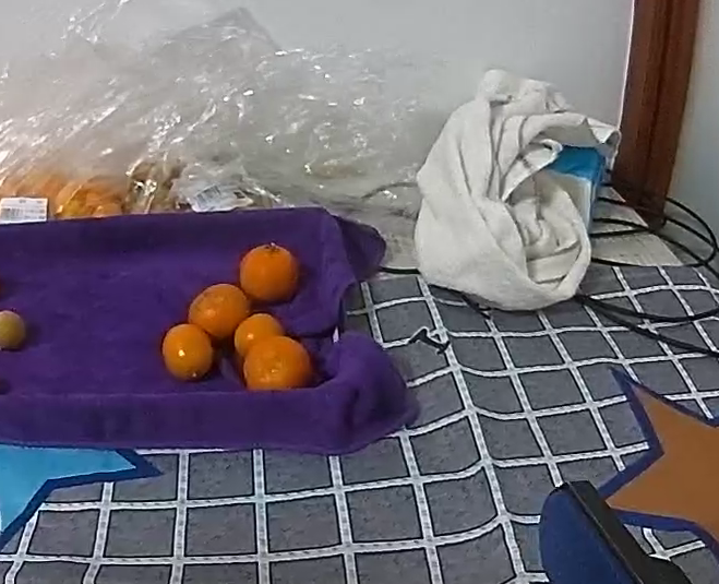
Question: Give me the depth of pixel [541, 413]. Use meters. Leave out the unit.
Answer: 0.403

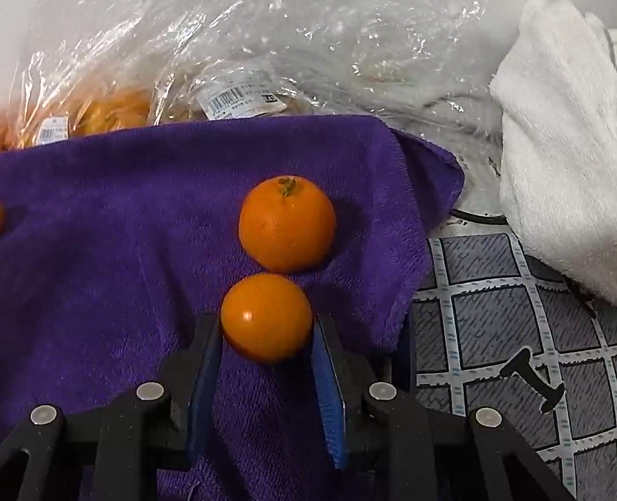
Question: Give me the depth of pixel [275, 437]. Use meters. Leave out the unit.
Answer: 0.113

